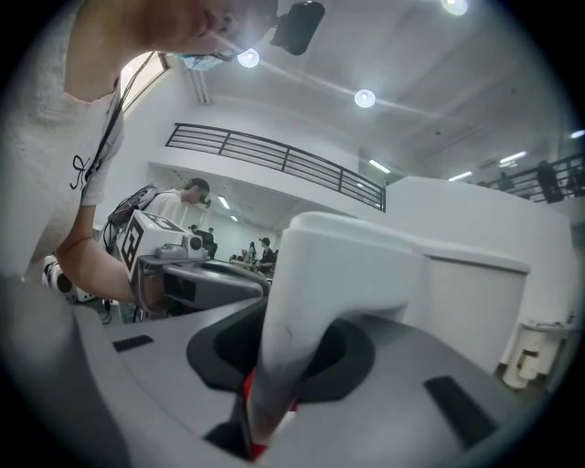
**Question:** Distance between point column 248, row 197 and point column 409, row 188 please
Measure in meters.
**Answer:** 3.98

**Question:** Tell me the distance from the viewpoint to point column 239, row 163. Measure in meters.
**Answer:** 2.53

**Question:** So how far away from us is point column 268, row 145 in this picture? Measure in meters.
**Answer:** 2.77

**Question:** Let me know the depth of point column 392, row 191. Measure in meters.
**Answer:** 2.98

